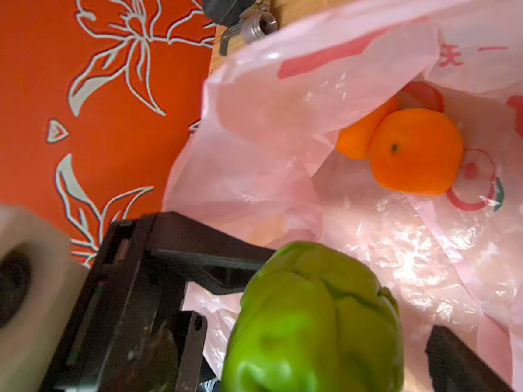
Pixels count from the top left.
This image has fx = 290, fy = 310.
Please report the distance between the fingertips and the round orange at pixel (416, 151). Measure in centimeters. Digits only. 17.6
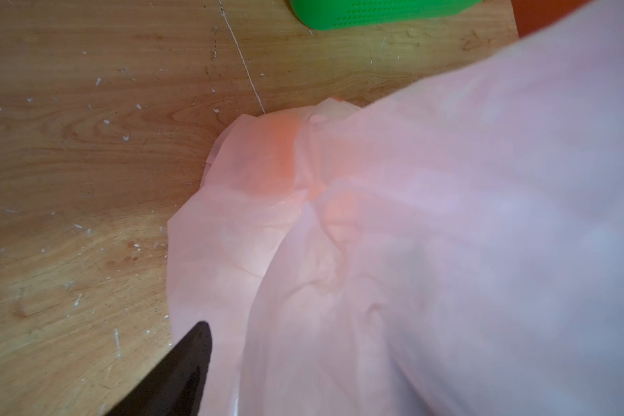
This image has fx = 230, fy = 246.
Please report the distance between the fingertips and the green basket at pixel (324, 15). Measure in centimeters. Digits only. 27.8
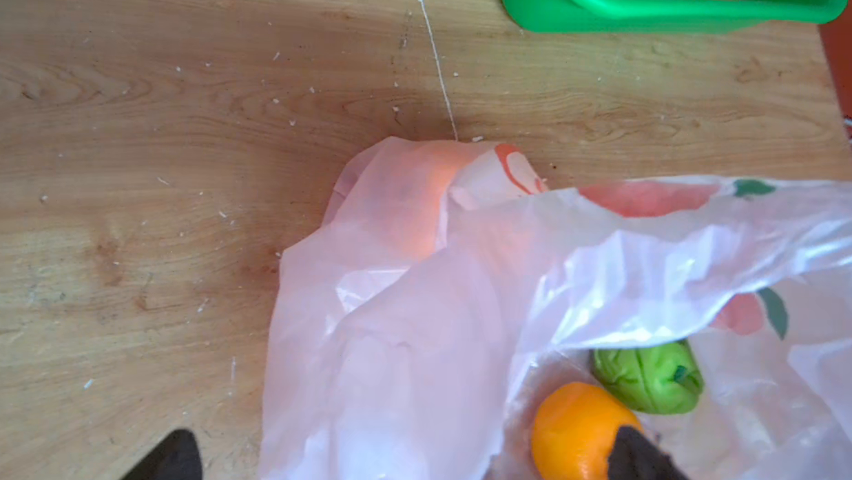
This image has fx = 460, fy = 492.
Please report the distance between the fingertips and the orange at pixel (580, 417). Measure in centimeters. Digits only. 21.9
